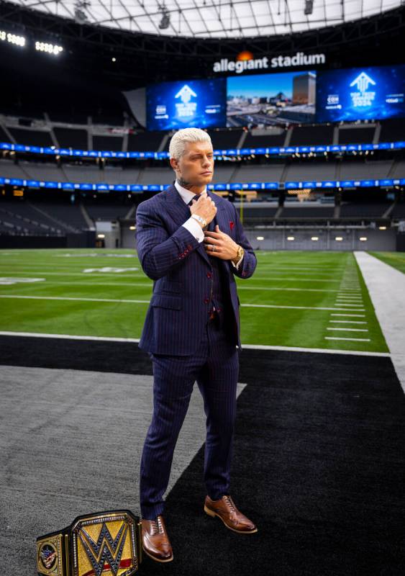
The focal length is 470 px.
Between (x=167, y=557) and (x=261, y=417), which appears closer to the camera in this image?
(x=167, y=557)

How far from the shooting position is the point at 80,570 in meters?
1.89

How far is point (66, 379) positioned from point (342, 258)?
30.0 metres

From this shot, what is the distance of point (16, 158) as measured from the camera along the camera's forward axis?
59656 mm

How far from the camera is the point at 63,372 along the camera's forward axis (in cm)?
504

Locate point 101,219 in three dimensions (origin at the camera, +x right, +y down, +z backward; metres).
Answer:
(-12.55, -8.50, -57.94)

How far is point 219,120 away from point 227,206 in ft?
189

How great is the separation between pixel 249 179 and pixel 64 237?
24.9 m

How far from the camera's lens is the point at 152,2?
37.8 meters

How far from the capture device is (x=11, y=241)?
142 ft

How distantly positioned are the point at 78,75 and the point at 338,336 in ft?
188

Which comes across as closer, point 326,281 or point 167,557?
point 167,557

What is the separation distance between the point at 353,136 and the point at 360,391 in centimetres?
5913

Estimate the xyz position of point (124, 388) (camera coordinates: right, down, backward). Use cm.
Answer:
(-76, 98, -457)

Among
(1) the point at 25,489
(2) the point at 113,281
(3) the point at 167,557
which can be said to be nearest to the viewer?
(3) the point at 167,557

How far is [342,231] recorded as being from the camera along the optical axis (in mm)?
54062

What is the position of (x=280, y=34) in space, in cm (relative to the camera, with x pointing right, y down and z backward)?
(772, -2519, -4650)

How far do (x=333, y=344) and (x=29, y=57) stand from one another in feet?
175

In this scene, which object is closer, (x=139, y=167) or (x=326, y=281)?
(x=326, y=281)

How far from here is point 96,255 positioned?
3216 cm

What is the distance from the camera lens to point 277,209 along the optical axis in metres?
57.8

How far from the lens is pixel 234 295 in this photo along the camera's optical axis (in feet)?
8.01

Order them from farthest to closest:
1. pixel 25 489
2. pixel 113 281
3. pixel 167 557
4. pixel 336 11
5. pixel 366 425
pixel 336 11 → pixel 113 281 → pixel 366 425 → pixel 25 489 → pixel 167 557
